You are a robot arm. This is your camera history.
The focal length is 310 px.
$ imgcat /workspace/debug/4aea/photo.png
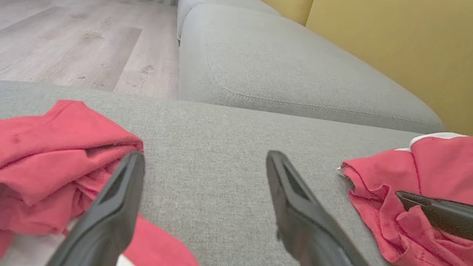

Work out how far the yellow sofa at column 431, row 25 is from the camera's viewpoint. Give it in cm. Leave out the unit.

85.7

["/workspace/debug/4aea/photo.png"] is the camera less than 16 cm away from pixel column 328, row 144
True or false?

False.

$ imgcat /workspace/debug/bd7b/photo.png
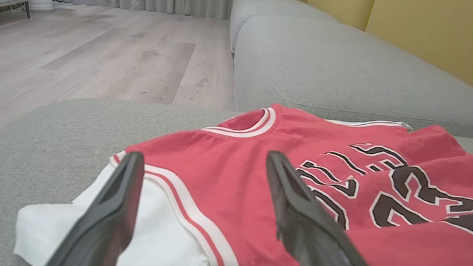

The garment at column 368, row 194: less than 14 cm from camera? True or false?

False.

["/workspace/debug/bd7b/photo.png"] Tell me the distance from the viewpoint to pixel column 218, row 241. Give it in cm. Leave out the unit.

19.4

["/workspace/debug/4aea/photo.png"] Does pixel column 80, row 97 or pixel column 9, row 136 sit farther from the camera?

pixel column 80, row 97

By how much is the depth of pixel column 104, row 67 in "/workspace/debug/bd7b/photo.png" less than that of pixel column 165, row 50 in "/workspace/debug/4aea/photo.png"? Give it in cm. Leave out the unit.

25.0

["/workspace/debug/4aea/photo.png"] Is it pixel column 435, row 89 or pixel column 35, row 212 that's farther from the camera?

pixel column 435, row 89

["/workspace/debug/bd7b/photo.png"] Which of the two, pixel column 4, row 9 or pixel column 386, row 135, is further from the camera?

pixel column 4, row 9

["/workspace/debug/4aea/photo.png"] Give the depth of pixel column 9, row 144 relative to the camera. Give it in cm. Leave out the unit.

14.6

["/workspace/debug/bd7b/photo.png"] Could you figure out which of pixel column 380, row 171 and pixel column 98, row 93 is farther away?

pixel column 98, row 93

